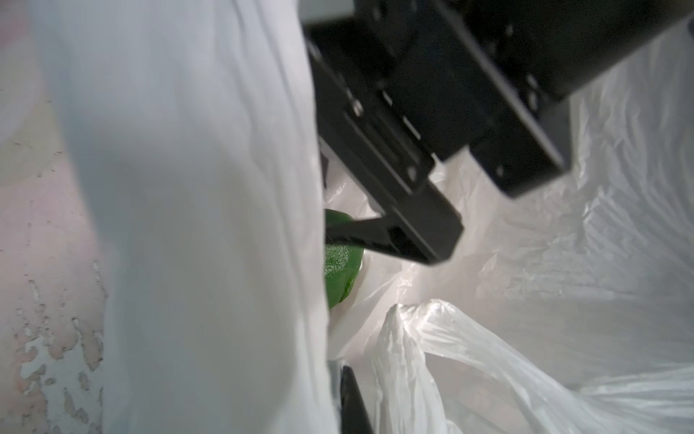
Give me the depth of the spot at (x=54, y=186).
approx. 8.1 inches
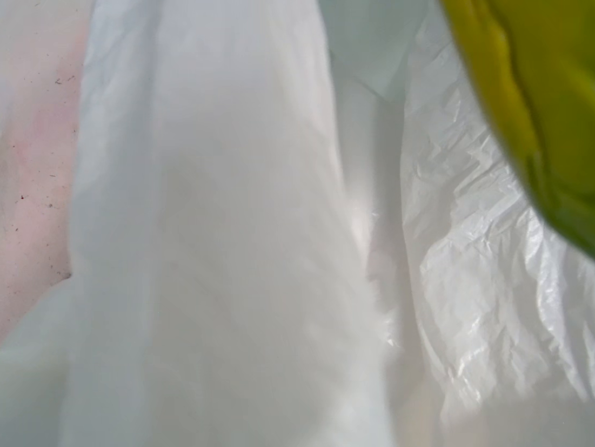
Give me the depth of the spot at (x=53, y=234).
approx. 10.1 inches
